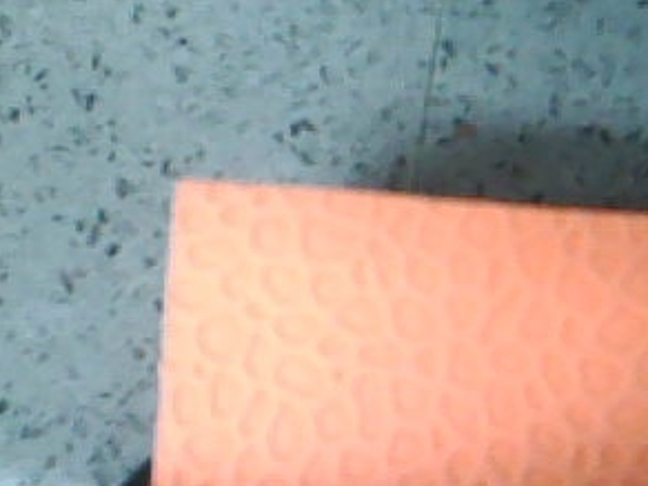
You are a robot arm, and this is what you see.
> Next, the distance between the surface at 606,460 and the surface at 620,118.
Approx. 77 millimeters
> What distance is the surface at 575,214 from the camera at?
Approx. 94 millimeters
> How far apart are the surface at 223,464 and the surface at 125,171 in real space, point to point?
Approx. 80 millimeters
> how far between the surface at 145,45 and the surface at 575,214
Approx. 93 millimeters
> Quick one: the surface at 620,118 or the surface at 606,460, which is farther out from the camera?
The surface at 620,118
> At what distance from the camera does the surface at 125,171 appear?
Approx. 167 millimeters
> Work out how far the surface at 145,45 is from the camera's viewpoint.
Approx. 168 millimeters
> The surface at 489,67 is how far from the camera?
Approx. 160 millimeters
